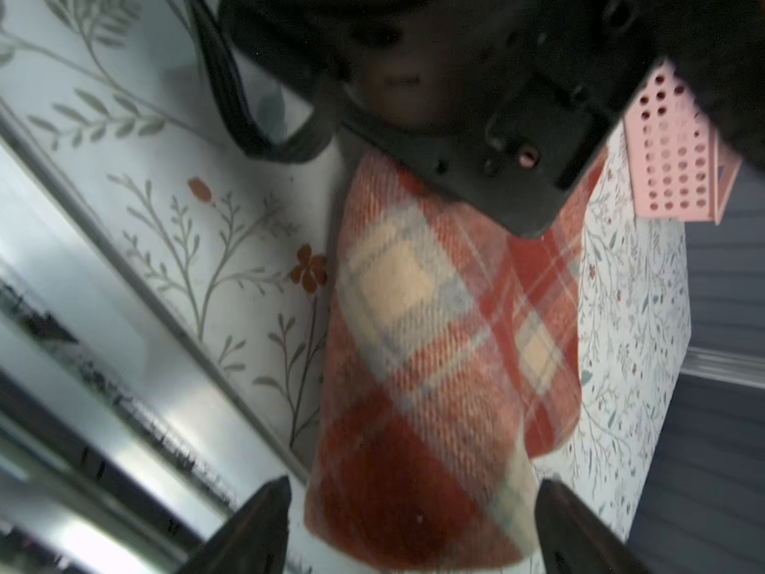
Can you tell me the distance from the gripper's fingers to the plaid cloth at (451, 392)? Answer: 2.9 cm from the fingertips.
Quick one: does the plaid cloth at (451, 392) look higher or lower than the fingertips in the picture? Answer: The plaid cloth at (451, 392) is higher in the picture.
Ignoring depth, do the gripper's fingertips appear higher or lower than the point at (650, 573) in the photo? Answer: In the photo, the gripper's fingertips appear higher than the point at (650, 573).
